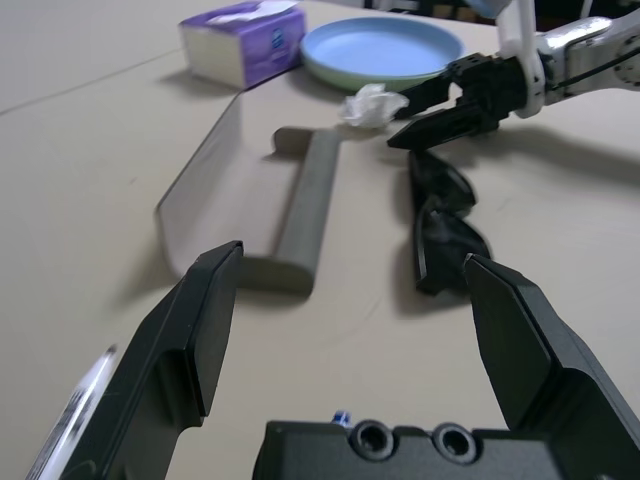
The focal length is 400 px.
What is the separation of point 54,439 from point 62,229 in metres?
0.160

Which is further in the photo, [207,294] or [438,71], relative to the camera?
[438,71]

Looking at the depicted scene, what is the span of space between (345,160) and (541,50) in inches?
7.28

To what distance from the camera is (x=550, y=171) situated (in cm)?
32.6

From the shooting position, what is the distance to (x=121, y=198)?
11.82 inches

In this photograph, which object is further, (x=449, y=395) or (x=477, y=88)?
(x=477, y=88)

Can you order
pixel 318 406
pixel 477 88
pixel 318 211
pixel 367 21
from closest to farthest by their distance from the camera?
pixel 318 406, pixel 318 211, pixel 477 88, pixel 367 21

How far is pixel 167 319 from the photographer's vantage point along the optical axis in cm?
8.5

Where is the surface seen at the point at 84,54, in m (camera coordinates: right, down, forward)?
(-0.314, -0.250, 0.522)

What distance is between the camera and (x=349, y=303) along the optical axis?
9.07 inches

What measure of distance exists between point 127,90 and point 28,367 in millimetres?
343

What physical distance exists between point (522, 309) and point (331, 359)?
131 mm

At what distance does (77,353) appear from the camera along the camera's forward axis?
0.681ft

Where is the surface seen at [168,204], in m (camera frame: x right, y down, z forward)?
(-0.084, -0.021, 0.219)

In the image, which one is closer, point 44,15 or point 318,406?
point 318,406

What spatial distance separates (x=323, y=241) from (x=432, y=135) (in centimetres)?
14.3

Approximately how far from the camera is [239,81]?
437mm

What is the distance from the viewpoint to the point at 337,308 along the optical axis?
0.228 metres

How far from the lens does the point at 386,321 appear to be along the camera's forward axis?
8.74 inches

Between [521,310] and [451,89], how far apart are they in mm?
393

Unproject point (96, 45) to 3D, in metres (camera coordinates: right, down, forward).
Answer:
(-0.312, -0.275, 0.547)

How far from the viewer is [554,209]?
0.953 ft

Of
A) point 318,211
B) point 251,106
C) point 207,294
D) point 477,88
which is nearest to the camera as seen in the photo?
point 207,294
